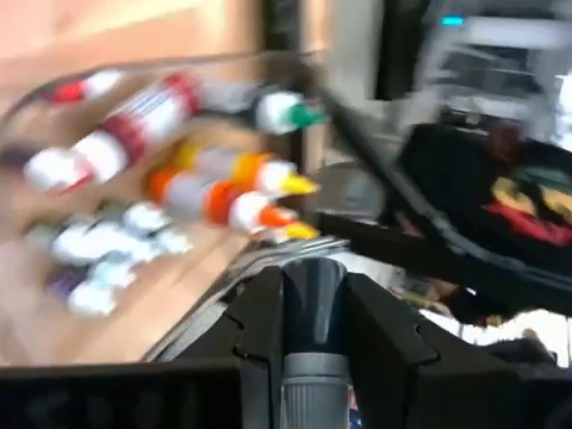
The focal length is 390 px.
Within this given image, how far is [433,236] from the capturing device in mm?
436

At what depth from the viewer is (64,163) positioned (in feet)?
0.675

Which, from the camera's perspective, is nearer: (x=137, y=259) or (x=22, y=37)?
(x=22, y=37)

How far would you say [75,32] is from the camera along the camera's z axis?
0.227 metres

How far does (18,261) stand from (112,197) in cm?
7.4

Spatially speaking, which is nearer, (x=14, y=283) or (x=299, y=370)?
(x=299, y=370)

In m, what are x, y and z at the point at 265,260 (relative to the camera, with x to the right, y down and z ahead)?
(-0.026, 0.057, 0.478)

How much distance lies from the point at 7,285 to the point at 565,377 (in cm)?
27.0

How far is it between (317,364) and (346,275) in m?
0.025

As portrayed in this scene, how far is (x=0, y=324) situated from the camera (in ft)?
0.741

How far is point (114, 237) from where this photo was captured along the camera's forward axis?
0.241 m

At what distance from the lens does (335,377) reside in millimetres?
82

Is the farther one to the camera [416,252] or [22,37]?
[416,252]

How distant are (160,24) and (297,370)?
0.281 meters

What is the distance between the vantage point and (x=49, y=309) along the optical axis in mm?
253

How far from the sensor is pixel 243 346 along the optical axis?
2.43 inches

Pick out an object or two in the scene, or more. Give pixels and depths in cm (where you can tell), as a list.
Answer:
- small greyish bottle (315, 358): 8.3 cm
- black shirt (528, 203)

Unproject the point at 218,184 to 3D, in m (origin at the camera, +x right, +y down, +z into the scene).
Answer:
(-0.048, -0.022, 0.276)
